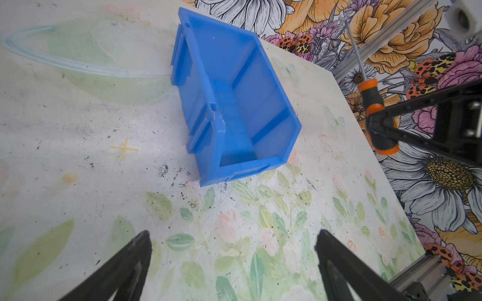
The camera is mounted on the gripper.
### Find the distance between the screwdriver seen at (371, 100) and the camera. Answer in metres. Format: JSON
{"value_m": 0.186}

### How far above or below the gripper's pointing line does the screwdriver seen at (371, 100) sit in the in-hand camera (metres)? Format: JSON Count up as positive.
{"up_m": 0.045}

### Can you see if the screwdriver seen at (371, 100) is left of the fingertips? Format: JSON
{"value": false}

